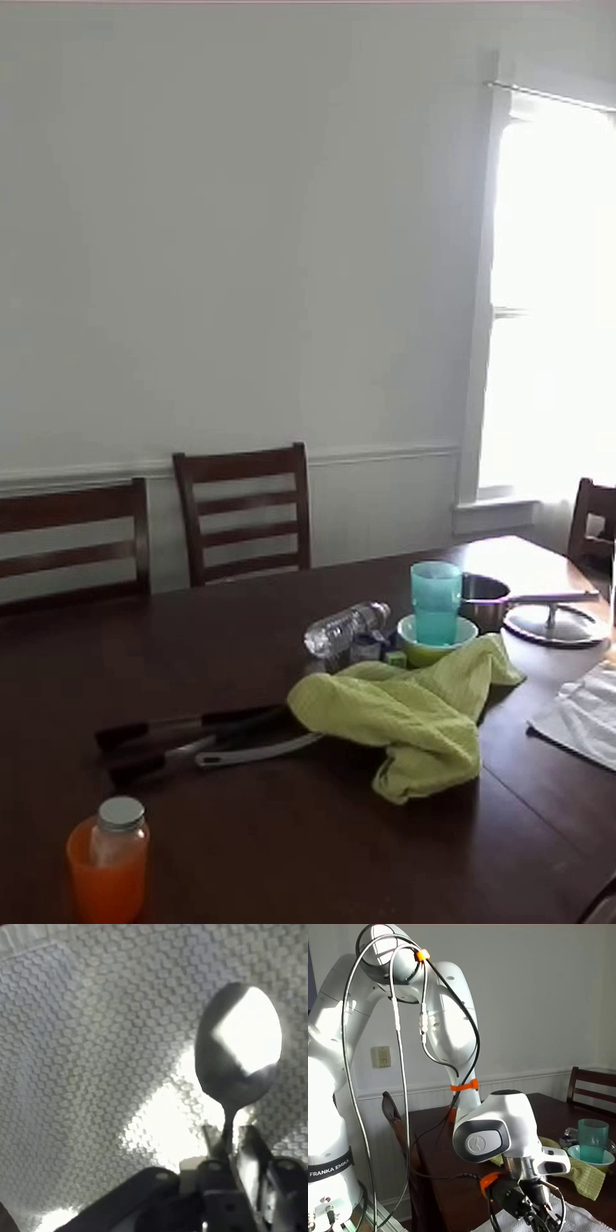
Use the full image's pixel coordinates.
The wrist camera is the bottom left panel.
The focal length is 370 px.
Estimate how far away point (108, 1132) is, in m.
0.189
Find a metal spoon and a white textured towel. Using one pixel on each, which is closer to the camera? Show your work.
Metal spoon: pixel (240, 1070), depth ≈ 14.0 cm
White textured towel: pixel (49, 1035), depth ≈ 17.1 cm
Compare the depths: 14.0 < 17.1
Closer: metal spoon
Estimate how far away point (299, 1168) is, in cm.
12.6
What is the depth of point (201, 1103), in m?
0.170
